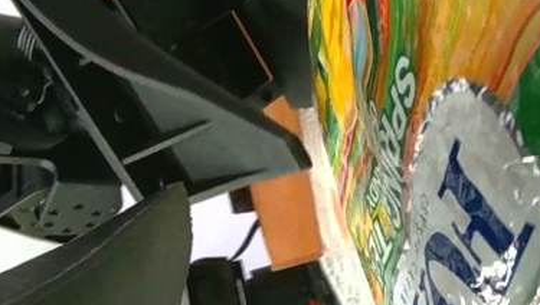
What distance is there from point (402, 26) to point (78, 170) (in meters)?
0.263

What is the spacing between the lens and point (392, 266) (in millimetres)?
134

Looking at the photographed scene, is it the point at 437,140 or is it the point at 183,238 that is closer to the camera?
the point at 437,140

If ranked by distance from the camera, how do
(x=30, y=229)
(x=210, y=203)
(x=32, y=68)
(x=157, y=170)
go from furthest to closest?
(x=210, y=203) > (x=30, y=229) > (x=32, y=68) > (x=157, y=170)

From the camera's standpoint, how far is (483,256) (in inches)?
3.76

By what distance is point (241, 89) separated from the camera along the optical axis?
27.8 cm

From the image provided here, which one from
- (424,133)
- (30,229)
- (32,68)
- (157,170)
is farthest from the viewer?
(30,229)

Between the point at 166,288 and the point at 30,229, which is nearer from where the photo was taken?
the point at 166,288

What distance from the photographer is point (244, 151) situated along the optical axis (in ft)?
0.674

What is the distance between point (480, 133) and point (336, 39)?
6.7 cm

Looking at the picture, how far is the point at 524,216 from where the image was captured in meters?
0.083

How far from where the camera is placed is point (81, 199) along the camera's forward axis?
1.166ft

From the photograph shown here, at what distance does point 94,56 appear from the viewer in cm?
21.6

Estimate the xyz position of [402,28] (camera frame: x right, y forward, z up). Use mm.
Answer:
(25, 115, 24)

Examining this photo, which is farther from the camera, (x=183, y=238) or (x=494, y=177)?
(x=183, y=238)

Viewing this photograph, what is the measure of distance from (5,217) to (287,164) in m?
0.228

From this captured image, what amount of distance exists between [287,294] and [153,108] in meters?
0.456

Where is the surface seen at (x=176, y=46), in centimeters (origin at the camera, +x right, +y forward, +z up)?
(-3.7, 25.8, 4.4)

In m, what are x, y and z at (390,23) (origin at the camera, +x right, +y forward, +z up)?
(0.024, 0.119, 0.025)

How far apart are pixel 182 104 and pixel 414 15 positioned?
0.383 ft

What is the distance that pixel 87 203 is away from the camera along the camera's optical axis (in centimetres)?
36.1

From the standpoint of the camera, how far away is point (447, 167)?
4.08 inches

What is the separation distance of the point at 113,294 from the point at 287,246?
0.470 metres
